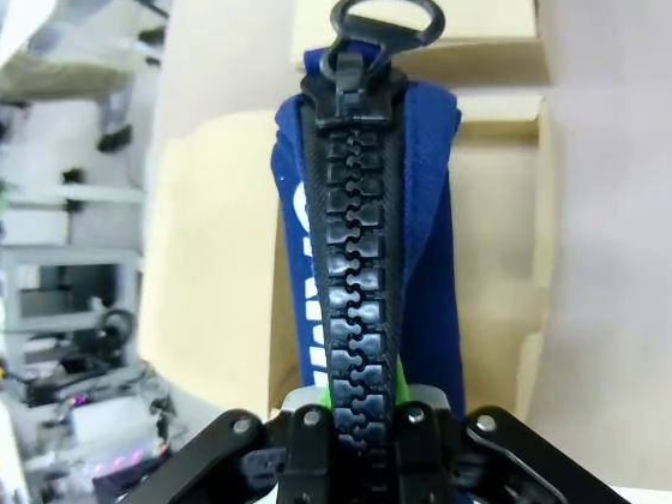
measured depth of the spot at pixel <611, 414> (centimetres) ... 26.3
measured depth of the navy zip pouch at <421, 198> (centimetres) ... 12.2
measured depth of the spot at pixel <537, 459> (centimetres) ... 8.4
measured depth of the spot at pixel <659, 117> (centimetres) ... 24.0
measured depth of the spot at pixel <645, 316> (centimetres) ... 25.2
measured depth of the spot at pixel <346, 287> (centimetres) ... 9.5
